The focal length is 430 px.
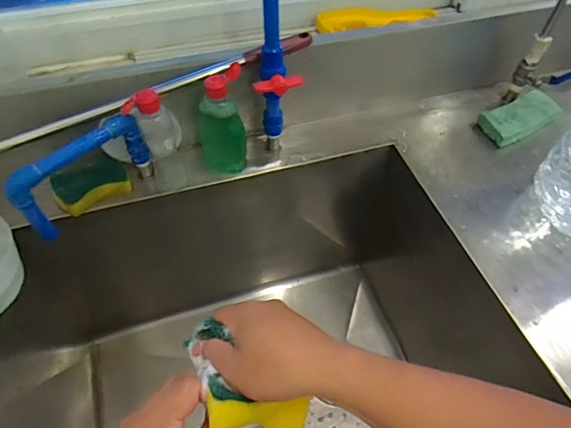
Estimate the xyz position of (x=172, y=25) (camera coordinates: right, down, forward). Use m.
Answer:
(-0.173, -0.290, 0.665)

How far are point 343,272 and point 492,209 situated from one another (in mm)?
422

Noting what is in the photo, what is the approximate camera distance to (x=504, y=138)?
2.334 feet

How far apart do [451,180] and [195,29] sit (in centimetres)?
46.5

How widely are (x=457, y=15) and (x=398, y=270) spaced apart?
46.5 centimetres

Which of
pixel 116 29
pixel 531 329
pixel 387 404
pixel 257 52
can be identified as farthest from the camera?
pixel 116 29

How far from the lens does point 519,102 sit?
2.451 feet

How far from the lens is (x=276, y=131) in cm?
66.0

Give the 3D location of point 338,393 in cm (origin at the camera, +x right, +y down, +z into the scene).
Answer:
(3.6, 12.2, 29.0)

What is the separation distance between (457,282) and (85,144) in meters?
0.55

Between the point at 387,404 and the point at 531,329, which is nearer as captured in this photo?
the point at 387,404

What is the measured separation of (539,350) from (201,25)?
2.149 feet

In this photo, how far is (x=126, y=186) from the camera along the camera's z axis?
0.63m

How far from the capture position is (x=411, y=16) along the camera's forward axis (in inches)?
27.09

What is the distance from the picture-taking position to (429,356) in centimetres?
80.3

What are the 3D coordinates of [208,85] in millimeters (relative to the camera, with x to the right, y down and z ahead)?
(-100, -167, 560)

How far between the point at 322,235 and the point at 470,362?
0.49 m

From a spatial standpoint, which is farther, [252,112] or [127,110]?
[252,112]

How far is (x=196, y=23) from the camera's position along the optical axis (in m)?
0.67

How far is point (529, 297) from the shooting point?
0.55 metres

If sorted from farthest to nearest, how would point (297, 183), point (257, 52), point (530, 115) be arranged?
1. point (297, 183)
2. point (530, 115)
3. point (257, 52)

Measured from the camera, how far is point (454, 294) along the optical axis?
2.174 feet

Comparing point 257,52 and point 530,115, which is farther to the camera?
point 530,115
